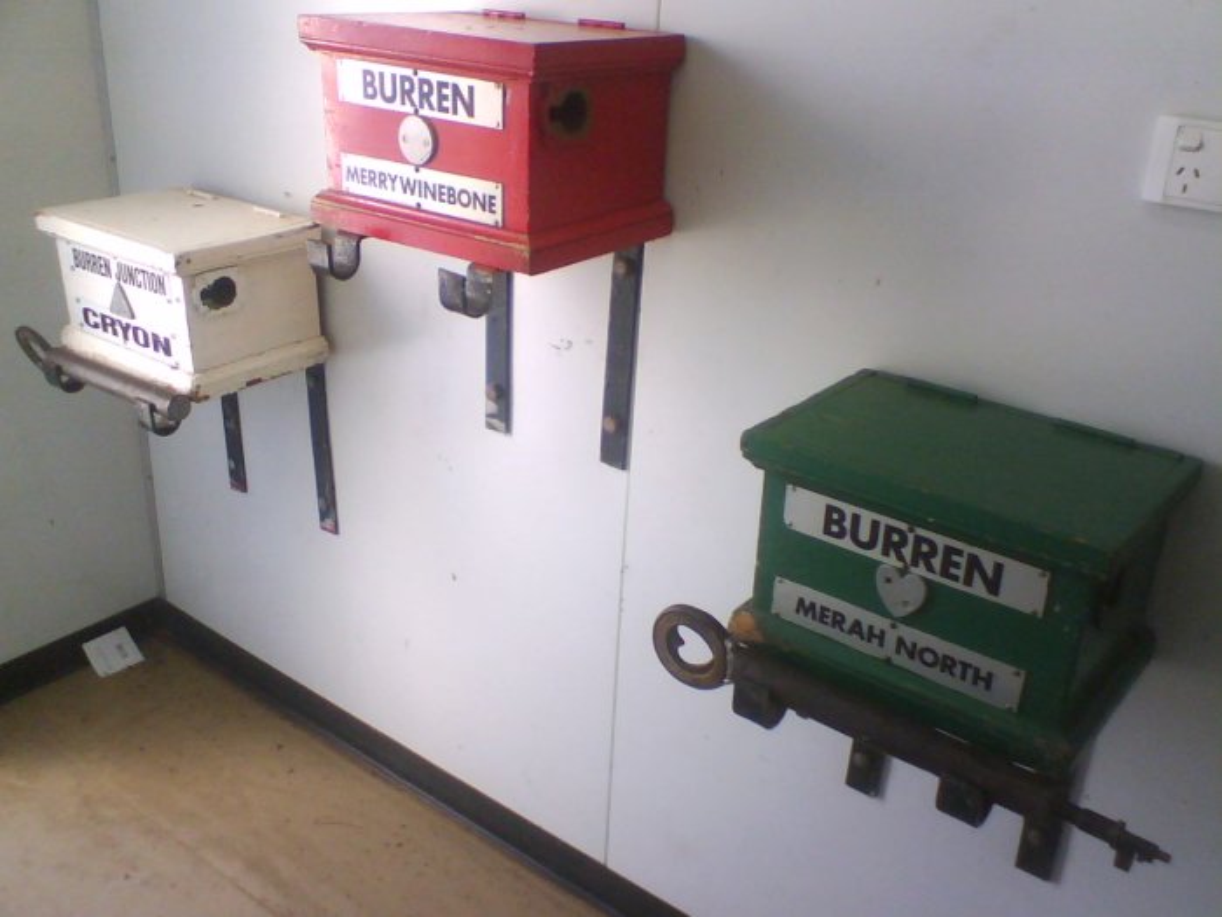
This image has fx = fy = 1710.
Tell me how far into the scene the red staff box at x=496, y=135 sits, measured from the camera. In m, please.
~1.696 m
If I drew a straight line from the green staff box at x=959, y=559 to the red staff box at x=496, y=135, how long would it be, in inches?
~24.2 in
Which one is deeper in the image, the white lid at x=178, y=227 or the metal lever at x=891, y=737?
The white lid
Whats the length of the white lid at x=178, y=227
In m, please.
~0.367 m
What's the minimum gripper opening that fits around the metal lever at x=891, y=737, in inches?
~3.3 in
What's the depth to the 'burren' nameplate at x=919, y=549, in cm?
~155.3 cm
